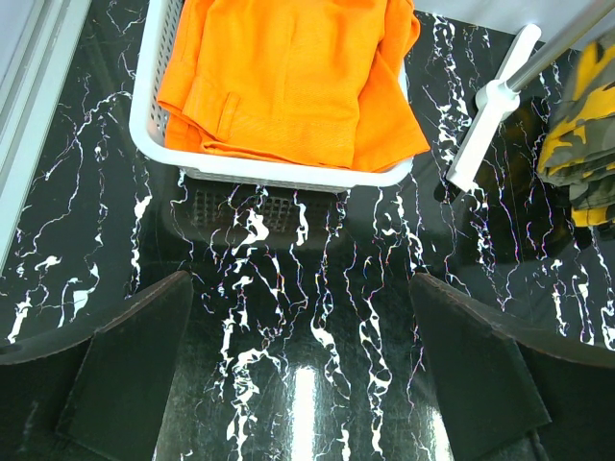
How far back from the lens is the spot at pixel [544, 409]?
6.8 centimetres
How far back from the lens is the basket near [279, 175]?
33.9 centimetres
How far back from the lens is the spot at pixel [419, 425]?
39.2 centimetres
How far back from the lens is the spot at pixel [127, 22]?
47.7 centimetres
